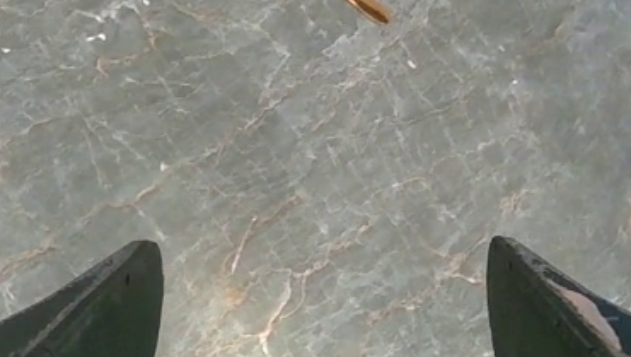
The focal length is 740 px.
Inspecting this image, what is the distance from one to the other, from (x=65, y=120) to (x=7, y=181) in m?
0.041

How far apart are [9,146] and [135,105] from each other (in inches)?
2.56

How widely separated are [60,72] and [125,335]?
281 millimetres

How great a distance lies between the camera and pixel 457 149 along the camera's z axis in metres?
0.464

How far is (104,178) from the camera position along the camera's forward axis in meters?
0.375

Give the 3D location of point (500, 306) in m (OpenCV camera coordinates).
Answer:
(0.034, 0.024, 0.136)

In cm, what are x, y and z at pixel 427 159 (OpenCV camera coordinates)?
(6.9, -1.2, 45.3)

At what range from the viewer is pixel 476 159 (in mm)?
468

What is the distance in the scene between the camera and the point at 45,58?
372 mm

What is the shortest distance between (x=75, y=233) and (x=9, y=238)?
1.20 inches

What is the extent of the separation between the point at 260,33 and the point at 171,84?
0.201 ft

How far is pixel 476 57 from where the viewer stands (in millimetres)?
480

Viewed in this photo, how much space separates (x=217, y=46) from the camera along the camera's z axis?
0.409m

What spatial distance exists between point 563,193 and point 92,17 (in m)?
0.317

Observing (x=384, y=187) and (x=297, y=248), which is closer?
(x=297, y=248)

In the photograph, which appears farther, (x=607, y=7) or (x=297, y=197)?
(x=607, y=7)

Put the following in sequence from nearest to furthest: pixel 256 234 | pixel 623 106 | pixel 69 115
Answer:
pixel 69 115 → pixel 256 234 → pixel 623 106

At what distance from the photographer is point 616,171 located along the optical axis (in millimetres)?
515

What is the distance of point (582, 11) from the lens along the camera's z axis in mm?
524

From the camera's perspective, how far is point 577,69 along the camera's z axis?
0.514m

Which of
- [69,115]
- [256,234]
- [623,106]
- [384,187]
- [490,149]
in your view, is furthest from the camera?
[623,106]

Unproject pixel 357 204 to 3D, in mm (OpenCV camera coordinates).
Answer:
(24, 15, 430)

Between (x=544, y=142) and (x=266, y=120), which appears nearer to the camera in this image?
(x=266, y=120)
